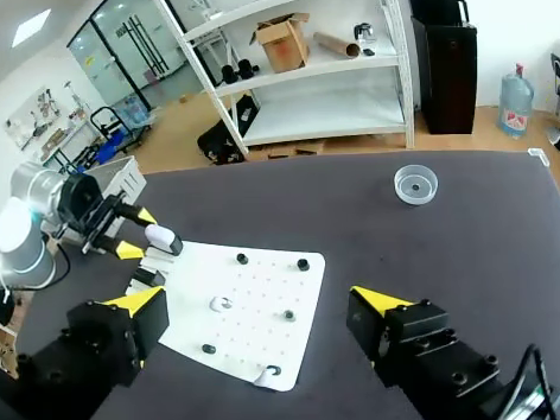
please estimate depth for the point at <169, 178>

I'd estimate 53.5 centimetres.

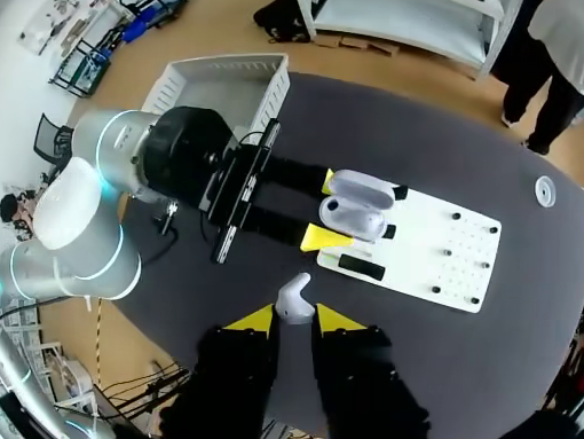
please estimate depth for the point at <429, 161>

I'd estimate 35.1 centimetres.

